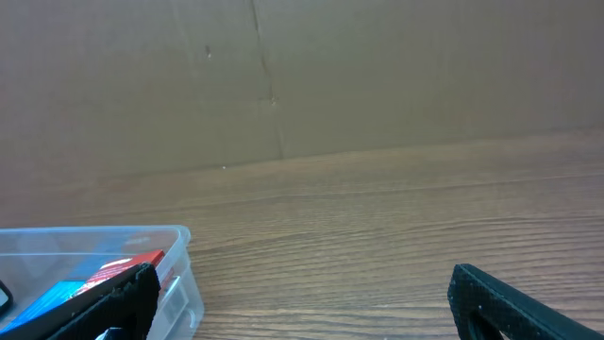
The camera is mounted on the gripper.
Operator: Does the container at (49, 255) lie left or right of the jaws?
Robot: left
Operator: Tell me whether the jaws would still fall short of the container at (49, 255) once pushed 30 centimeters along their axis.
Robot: No.
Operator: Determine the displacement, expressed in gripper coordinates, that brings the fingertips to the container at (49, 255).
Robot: 28.4 centimeters left, 16.1 centimeters down, 19.8 centimeters forward.
